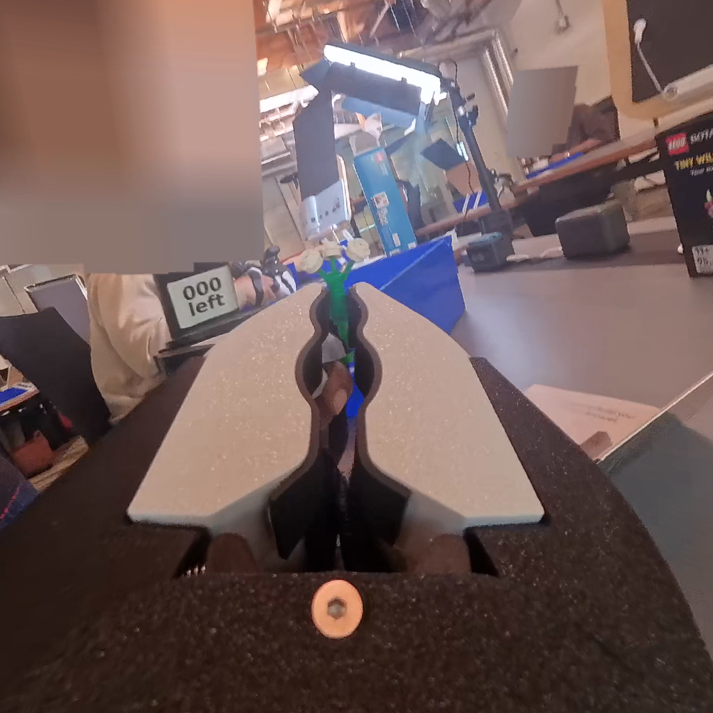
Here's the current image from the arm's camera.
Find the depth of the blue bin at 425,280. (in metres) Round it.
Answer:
0.46
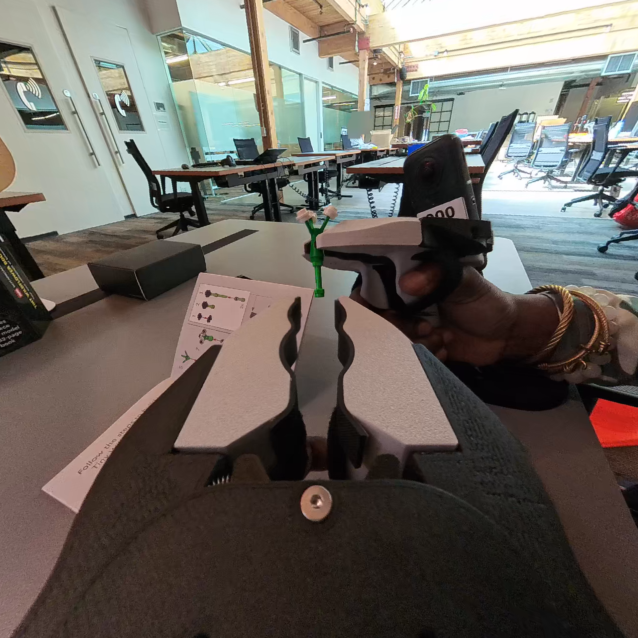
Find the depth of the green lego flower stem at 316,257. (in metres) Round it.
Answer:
0.13
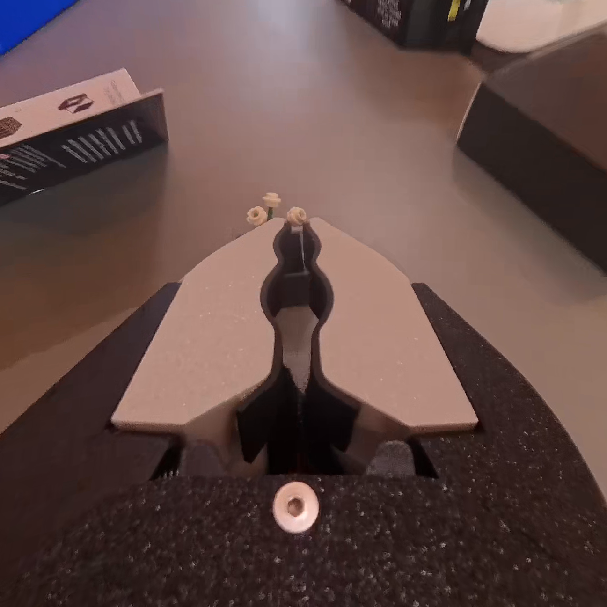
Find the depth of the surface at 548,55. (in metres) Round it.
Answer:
0.20
